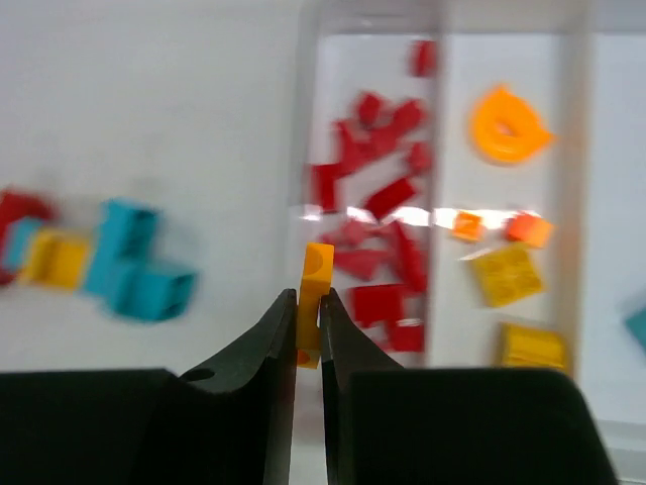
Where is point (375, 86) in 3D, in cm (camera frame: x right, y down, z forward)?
(3.4, -10.6, 26.5)

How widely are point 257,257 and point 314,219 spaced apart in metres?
0.050

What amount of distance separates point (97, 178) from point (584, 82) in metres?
0.342

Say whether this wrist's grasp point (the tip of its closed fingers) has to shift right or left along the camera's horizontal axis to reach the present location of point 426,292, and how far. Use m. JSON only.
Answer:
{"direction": "right", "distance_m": 0.066}

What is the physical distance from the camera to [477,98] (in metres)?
0.256

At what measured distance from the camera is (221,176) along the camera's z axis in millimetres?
284

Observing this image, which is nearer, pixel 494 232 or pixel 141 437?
pixel 141 437

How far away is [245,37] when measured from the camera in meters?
0.286

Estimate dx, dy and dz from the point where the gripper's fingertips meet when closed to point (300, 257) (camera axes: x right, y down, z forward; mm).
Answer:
(-12, -11, 125)

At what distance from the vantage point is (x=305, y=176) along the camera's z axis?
275 millimetres

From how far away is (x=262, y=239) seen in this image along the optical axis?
27.8cm

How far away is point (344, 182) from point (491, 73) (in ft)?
0.387

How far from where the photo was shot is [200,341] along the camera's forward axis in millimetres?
282

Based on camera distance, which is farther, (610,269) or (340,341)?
(610,269)

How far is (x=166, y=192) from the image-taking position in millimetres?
289

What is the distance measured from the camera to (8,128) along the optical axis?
310 mm

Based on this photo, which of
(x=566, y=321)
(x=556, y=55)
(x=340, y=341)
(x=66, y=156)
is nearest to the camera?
(x=340, y=341)

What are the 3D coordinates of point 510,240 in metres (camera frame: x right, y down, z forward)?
(0.115, -0.003, 0.248)

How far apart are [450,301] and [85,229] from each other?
0.878ft

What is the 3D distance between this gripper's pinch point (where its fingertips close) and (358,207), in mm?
122

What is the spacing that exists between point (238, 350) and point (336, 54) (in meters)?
0.238

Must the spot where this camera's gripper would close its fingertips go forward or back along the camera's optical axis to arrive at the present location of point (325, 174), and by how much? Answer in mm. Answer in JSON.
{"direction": "forward", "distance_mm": 107}

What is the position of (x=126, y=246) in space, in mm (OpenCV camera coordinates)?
(-124, 0, 247)

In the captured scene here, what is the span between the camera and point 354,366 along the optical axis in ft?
0.253

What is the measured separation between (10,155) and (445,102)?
0.329m

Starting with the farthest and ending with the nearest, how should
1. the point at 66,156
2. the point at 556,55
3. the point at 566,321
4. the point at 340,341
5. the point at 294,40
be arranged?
the point at 66,156 → the point at 294,40 → the point at 556,55 → the point at 566,321 → the point at 340,341

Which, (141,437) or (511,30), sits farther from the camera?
(511,30)
